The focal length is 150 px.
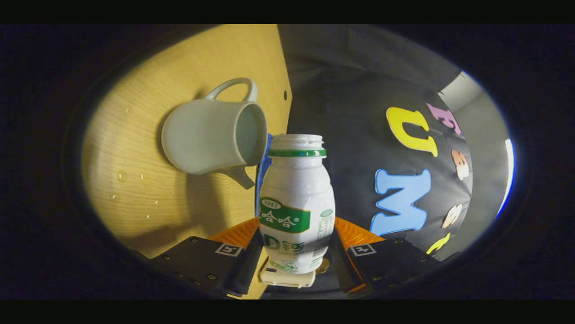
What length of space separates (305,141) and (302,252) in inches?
3.61

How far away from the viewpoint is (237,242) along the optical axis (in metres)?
0.09

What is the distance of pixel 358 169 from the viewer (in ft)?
1.75

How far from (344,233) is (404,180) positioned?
573 mm

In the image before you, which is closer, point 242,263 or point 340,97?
point 242,263

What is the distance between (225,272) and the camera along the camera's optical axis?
0.05 meters

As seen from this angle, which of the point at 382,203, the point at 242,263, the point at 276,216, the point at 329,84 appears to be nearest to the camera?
the point at 242,263

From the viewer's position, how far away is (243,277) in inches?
2.59

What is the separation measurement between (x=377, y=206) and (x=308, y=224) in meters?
0.52

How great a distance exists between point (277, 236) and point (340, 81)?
0.87 meters

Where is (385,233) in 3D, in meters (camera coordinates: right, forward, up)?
(0.393, 0.434, -0.252)

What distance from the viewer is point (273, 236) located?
0.10m

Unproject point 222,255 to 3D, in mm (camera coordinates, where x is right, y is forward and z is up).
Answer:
(-36, 68, -52)

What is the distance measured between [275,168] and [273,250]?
7.6cm

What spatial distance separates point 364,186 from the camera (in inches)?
19.97

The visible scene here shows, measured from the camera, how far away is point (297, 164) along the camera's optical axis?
0.292 feet

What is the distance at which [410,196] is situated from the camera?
1.430 feet

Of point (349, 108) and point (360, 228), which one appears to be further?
point (349, 108)

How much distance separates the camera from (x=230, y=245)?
0.08 meters

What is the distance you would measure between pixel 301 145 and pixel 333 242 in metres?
0.09

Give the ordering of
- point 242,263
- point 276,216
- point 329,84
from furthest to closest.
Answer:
point 329,84 > point 276,216 > point 242,263

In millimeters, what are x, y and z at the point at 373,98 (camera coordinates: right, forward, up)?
(483, 592, 478)

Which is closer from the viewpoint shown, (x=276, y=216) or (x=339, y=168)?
(x=276, y=216)
